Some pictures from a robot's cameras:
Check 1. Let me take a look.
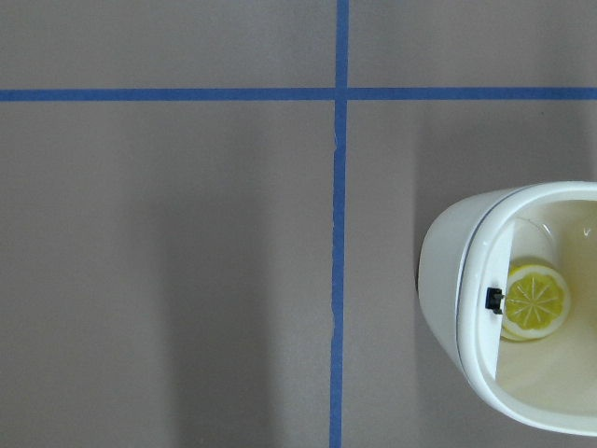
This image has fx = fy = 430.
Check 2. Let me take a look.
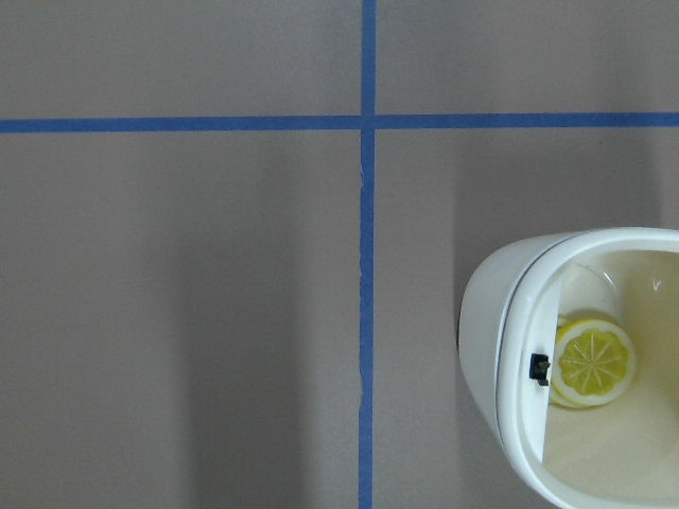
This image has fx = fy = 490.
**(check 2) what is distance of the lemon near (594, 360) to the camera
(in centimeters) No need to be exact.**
about 33 centimetres

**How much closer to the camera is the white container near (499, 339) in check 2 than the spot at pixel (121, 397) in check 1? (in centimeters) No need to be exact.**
15 centimetres

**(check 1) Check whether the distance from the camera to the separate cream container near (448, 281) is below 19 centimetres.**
no

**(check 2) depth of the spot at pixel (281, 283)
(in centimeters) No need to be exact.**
about 36 centimetres

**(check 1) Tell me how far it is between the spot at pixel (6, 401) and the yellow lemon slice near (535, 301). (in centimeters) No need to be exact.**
about 46 centimetres

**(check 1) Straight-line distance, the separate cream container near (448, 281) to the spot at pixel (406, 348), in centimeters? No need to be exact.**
about 13 centimetres

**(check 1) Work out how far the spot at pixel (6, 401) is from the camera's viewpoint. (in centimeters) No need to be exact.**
about 38 centimetres

